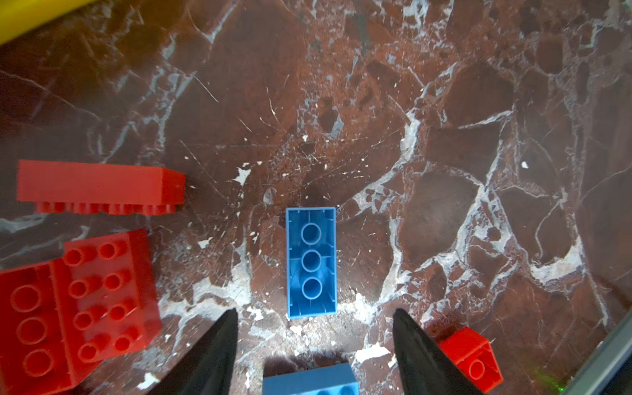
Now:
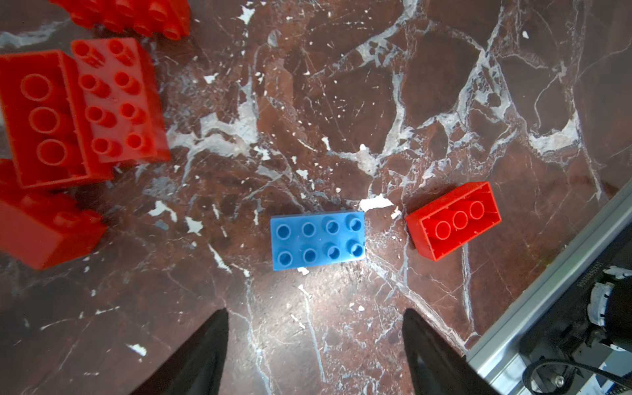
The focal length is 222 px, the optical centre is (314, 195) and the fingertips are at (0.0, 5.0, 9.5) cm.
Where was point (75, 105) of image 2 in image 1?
[63, 314]
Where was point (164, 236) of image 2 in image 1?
out of view
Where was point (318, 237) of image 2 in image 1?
out of view
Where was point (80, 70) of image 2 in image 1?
[70, 277]
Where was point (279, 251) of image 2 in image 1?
out of view
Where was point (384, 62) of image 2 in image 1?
[381, 208]
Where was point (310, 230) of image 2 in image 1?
out of view
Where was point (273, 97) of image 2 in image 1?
[268, 255]
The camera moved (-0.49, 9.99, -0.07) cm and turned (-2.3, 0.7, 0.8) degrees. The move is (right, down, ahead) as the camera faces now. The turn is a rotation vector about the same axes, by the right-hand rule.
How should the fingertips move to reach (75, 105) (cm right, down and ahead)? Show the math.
Match in image 1: (63, 314)
Lens distortion: small
Corrected for the turn = (63, 314) rotated by (2.3, -0.7, -0.8) degrees = (64, 308)
Shift in y = 308 - 105 = 203 px
Pixels from centre = 308 - 195 = 113 px
Depth = (focal length * move down - pixels from centre * move ahead) / shift = (222 * 9.99 - 113 * (-0.07)) / 203 = (2217.78 - (-7.91)) / 203 = 2225.69 / 203 = 11.0 cm
Right of the camera ≈ -11.9 cm
Down from the camera ≈ -4.2 cm
From the fingertips = (right, down, depth) - fingertips = (-11.9, -4.2, 11.0) - (0.0, 5.0, 9.5) = (-11.9, -9.2, 1.5) cm
If I closed now, would that point be between the fingertips? no
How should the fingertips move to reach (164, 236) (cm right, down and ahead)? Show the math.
Match in image 1: out of view, so can't triangulate
Depth ≈ 14.7 cm
Right of the camera ≈ -10.0 cm
Down from the camera ≈ 2.5 cm
From the fingertips = (right, down, depth) - fingertips = (-10.0, 2.5, 14.7) - (0.0, 5.0, 9.5) = (-10.0, -2.5, 5.2) cm
If I closed now, would that point be between the fingertips? no
